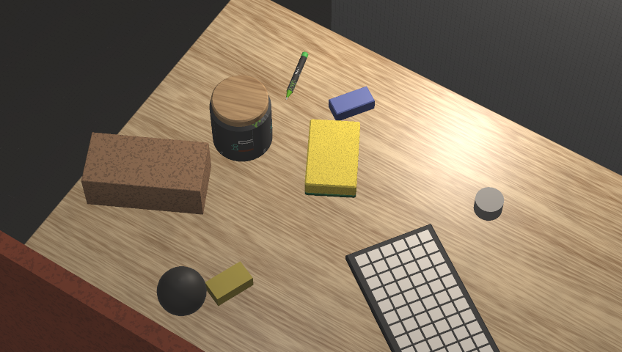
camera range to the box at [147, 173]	1.98 m
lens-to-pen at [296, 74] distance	2.13 m
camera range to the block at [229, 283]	1.94 m
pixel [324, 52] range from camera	2.17 m
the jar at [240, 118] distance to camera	1.98 m
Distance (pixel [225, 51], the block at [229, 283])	0.41 m
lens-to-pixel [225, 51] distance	2.17 m
